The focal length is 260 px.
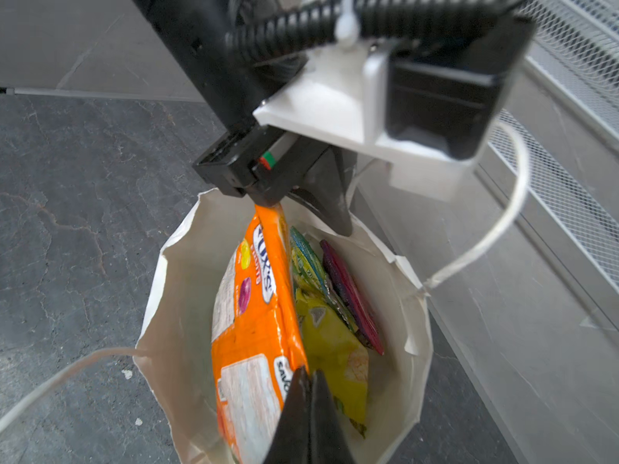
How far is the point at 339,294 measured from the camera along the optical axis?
259mm

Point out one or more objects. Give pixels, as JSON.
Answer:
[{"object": "yellow packet", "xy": [332, 341]}]

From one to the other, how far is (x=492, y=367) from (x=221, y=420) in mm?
516

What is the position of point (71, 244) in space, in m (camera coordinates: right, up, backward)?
(-0.327, -0.016, -0.363)

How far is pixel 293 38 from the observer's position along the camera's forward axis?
2.81 inches

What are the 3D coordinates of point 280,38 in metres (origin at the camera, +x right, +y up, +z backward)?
(-0.008, 0.051, -0.073)

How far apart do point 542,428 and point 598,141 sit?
0.416 metres

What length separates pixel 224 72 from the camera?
112 millimetres

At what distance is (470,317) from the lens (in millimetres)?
485

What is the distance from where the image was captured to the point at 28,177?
385mm

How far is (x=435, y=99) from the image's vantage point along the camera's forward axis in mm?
66

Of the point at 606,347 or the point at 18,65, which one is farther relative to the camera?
the point at 18,65

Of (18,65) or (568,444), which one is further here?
(18,65)

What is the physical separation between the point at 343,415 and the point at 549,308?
0.382m

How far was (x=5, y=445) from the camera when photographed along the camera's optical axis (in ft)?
0.843

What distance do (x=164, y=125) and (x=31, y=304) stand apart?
351 mm

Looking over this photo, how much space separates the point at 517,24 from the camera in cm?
6.2

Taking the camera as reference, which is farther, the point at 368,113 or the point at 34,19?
the point at 34,19
